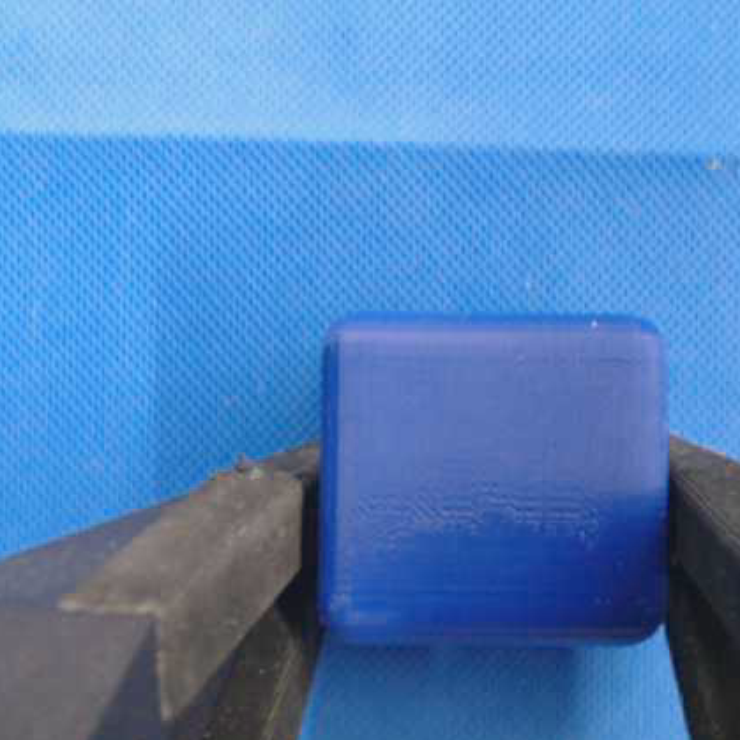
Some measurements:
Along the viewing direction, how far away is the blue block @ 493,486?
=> About 13.3 centimeters.
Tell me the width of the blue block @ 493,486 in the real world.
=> About 4.1 centimeters.
